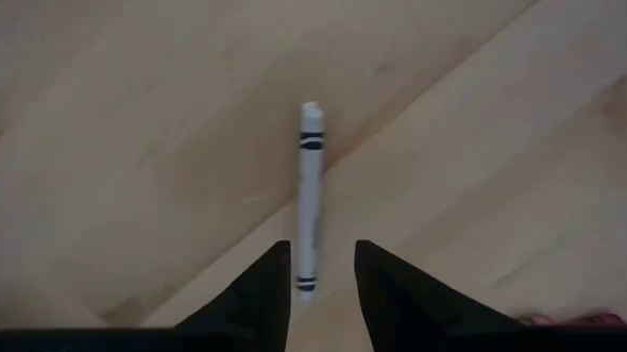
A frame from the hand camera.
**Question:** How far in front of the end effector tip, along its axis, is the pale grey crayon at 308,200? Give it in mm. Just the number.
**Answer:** 37

